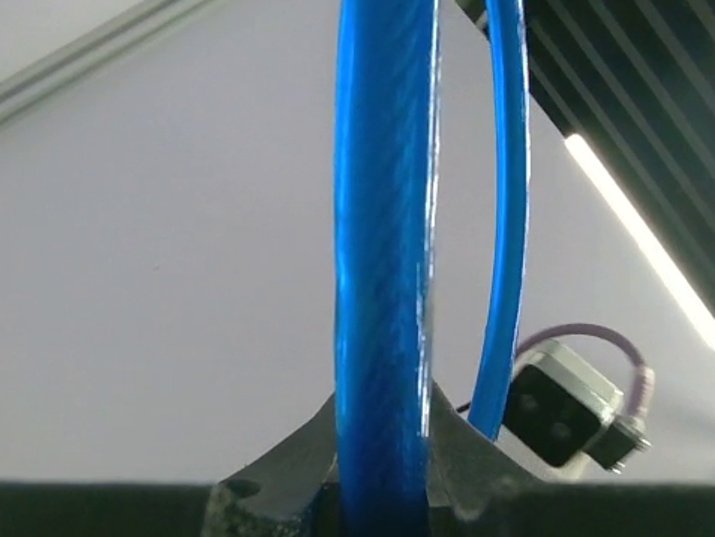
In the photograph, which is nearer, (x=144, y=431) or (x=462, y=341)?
(x=144, y=431)

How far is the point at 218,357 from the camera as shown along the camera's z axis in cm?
72.5

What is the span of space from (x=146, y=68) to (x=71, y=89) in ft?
0.30

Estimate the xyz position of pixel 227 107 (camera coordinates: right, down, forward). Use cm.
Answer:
(-16.7, -20.7, 78.1)

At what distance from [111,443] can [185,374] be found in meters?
0.11

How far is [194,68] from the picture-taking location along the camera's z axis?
78.2 cm

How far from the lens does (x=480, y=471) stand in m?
0.08

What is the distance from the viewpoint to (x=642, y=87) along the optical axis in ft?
7.00

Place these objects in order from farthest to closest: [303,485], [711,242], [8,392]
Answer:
1. [711,242]
2. [8,392]
3. [303,485]

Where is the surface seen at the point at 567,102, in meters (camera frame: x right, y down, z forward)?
(0.911, -0.718, 2.503)

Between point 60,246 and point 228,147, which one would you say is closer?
point 60,246

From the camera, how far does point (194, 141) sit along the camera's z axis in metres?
0.77

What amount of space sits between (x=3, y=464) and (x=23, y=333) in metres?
0.15

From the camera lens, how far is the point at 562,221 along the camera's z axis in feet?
2.69

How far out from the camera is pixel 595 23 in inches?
85.76

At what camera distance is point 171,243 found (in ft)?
2.42

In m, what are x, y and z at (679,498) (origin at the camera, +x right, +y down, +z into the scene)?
(0.019, 0.013, 0.032)

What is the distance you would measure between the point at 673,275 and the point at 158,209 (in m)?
2.38

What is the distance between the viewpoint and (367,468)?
0.214 feet

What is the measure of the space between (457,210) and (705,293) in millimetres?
2062

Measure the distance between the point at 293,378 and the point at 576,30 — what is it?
82.15 inches

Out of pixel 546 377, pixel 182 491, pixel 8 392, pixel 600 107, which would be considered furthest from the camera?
pixel 600 107

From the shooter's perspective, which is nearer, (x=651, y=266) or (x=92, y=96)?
(x=92, y=96)
